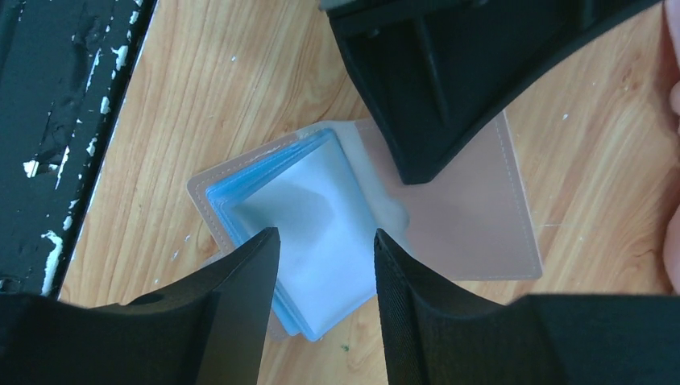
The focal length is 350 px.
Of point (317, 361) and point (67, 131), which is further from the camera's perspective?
point (317, 361)

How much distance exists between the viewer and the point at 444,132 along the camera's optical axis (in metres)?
0.127

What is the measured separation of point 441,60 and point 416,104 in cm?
1.8

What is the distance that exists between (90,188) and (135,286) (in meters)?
0.053

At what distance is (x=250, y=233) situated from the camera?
0.162 meters

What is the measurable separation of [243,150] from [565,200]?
0.701ft

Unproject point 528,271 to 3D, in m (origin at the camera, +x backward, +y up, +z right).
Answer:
(-0.170, -0.039, 0.093)

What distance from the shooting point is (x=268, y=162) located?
0.160 metres

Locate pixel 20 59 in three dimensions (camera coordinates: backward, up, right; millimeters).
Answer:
(-144, 56, -135)

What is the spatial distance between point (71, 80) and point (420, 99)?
15.1 cm

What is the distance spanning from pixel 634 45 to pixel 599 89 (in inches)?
1.42

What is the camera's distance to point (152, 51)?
0.156 m

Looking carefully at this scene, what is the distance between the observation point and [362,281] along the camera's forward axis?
7.55 inches

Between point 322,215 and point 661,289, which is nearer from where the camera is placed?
point 322,215

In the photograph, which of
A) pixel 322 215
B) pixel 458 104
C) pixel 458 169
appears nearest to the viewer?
pixel 458 104

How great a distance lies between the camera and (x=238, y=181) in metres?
0.158

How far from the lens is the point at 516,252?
16.7cm

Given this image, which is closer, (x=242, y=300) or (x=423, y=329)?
(x=423, y=329)

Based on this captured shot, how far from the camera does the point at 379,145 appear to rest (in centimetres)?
16.0

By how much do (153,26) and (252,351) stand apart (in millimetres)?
145

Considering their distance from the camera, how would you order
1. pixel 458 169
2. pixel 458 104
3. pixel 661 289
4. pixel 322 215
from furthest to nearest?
pixel 661 289 > pixel 322 215 > pixel 458 169 > pixel 458 104

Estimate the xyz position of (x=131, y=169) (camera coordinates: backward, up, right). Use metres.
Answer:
(-0.163, 0.011, -0.099)

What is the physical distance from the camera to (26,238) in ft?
0.517
